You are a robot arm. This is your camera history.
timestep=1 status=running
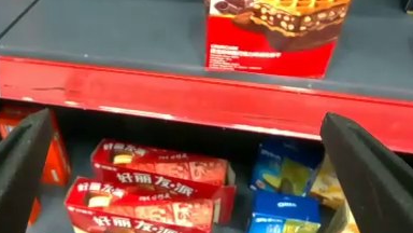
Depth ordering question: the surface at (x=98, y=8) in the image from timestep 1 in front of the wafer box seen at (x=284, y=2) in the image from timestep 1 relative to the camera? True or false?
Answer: False
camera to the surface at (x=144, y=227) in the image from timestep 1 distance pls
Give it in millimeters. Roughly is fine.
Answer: About 543 mm
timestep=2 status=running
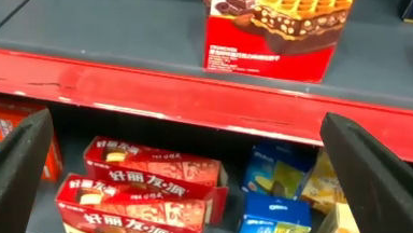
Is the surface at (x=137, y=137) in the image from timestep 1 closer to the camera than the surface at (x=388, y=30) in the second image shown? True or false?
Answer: False
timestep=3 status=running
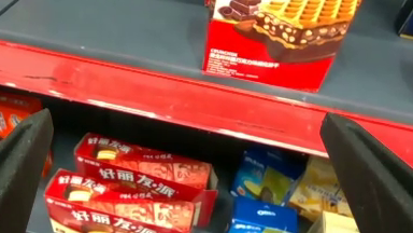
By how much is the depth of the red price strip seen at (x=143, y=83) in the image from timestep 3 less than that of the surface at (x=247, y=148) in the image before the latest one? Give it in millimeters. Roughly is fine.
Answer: 496 mm
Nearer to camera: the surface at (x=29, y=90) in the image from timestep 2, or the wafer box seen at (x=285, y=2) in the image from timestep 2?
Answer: The wafer box seen at (x=285, y=2) in the image from timestep 2
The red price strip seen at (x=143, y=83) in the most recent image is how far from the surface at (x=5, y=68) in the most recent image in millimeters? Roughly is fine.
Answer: About 126 mm
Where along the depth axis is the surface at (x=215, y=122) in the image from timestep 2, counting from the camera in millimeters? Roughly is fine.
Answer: About 305 mm
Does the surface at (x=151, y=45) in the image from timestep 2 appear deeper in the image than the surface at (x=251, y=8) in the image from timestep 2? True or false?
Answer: True
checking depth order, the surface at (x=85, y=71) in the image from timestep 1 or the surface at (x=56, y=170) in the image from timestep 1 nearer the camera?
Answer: The surface at (x=85, y=71) in the image from timestep 1
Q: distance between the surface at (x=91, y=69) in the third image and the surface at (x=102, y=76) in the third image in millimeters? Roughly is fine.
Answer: About 11 mm
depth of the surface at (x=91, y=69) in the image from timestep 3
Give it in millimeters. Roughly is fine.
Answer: About 294 mm
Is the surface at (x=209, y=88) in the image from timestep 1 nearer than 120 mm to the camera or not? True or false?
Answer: False
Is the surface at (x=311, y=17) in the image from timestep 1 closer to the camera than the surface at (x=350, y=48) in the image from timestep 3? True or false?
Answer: True
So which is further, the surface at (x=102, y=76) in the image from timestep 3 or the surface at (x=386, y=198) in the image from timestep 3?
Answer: The surface at (x=102, y=76) in the image from timestep 3
